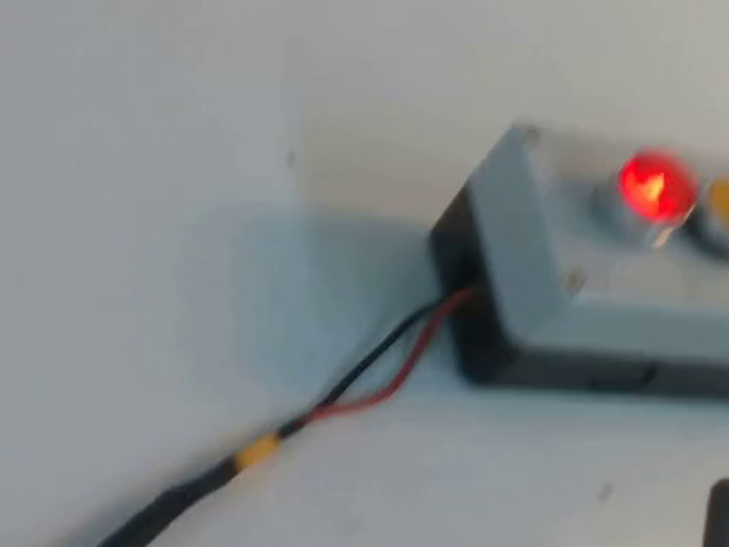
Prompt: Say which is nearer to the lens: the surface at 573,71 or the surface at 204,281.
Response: The surface at 204,281

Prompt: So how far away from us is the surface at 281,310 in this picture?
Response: Approx. 35.8 cm

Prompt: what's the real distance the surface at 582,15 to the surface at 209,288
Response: Approx. 22.7 cm

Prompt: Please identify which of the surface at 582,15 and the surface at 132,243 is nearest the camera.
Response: The surface at 132,243

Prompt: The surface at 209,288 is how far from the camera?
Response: Approx. 35.5 cm

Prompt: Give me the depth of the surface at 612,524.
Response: Approx. 34.2 cm

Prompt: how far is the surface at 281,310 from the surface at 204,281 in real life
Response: Approx. 2.7 cm

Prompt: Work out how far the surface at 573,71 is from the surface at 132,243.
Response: Approx. 20.6 cm

